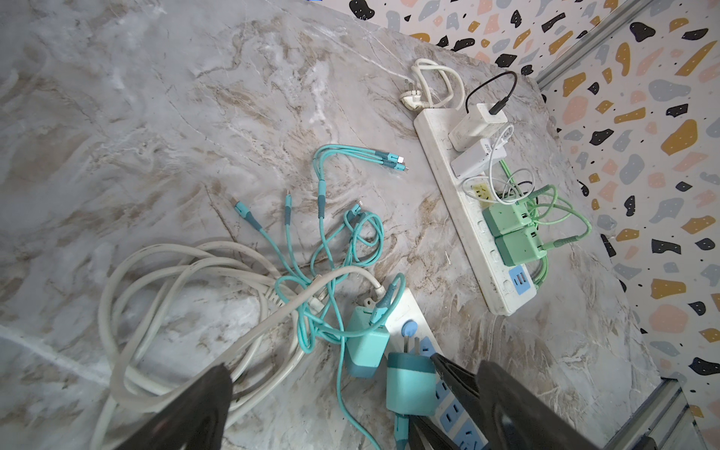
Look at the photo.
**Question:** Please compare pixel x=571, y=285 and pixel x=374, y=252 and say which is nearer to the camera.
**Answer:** pixel x=374, y=252

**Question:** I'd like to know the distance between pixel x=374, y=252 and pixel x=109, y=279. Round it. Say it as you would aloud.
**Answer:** nine inches

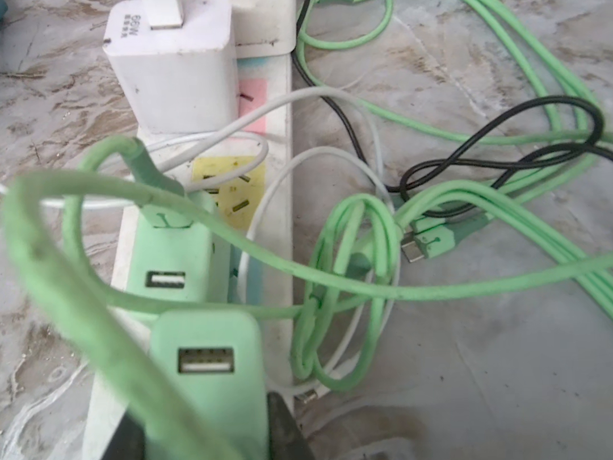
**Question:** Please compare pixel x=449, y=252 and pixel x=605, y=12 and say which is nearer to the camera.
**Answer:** pixel x=449, y=252

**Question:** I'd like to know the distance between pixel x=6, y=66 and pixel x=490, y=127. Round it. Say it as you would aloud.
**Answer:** twelve inches

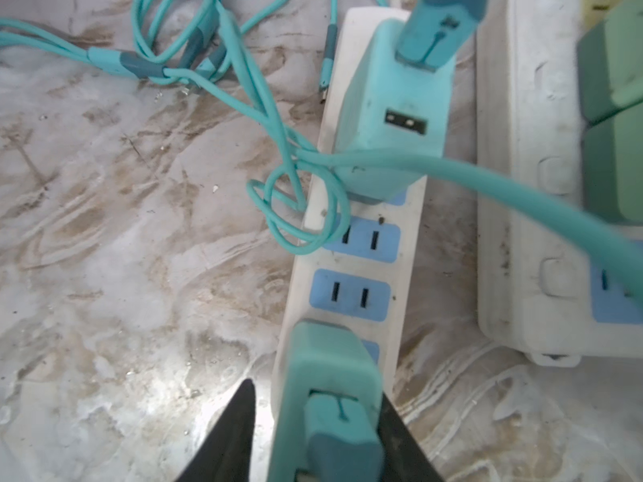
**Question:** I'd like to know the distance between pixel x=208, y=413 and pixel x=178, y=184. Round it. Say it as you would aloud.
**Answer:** four inches

